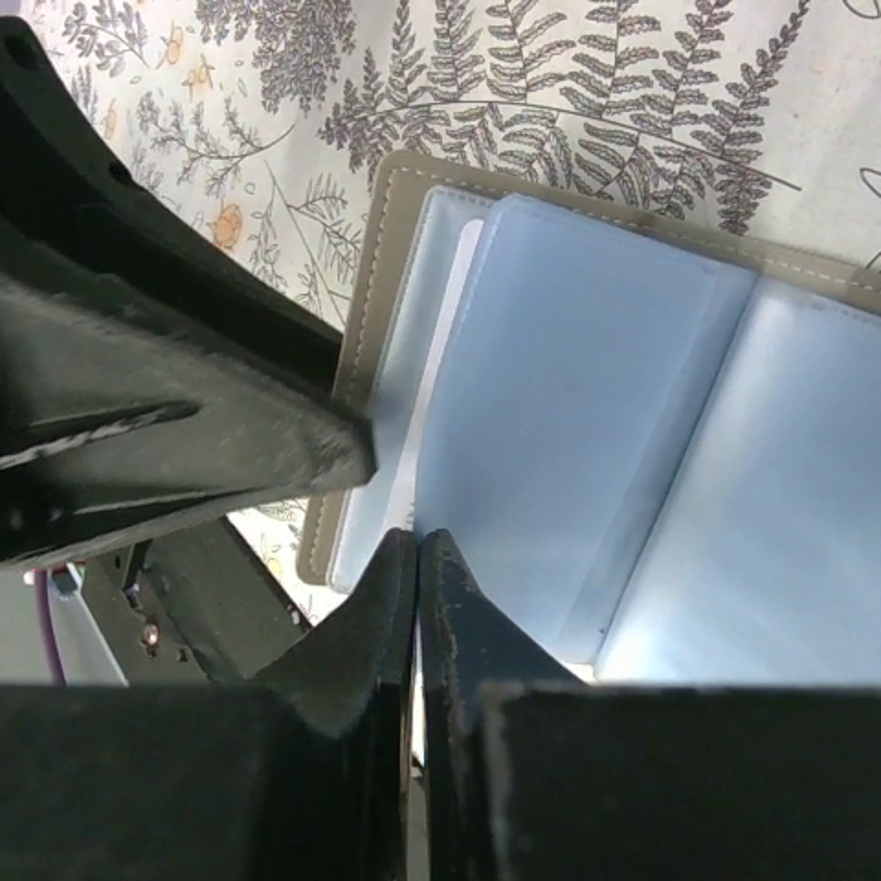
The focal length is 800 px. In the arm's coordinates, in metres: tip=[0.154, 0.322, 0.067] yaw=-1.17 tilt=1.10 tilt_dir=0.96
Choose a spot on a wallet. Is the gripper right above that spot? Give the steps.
Wallet: at (856, 377)
Where the gripper would land: (605, 520)
Error right in the picture ≈ 0.064 m
Error up in the picture ≈ 0.030 m
Picture right, in the arm's axes = (cos(yaw), sin(yaw)) = (cos(-1.17), sin(-1.17)) = (0.390, -0.921)
Picture up, in the arm's axes = (-sin(yaw), cos(yaw)) = (0.921, 0.390)
Move = error right · picture right + error up · picture up = 0.064 · (0.390, -0.921) + 0.030 · (0.921, 0.390) = (0.053, -0.047) m
Target = tip + move = (0.154, 0.322) + (0.053, -0.047) = (0.207, 0.275) m
Length of the move = √(0.053² + (-0.047)²) = 0.071 m
Lined up (within 0.02 m)? 0.071 ≥ 0.02, so no
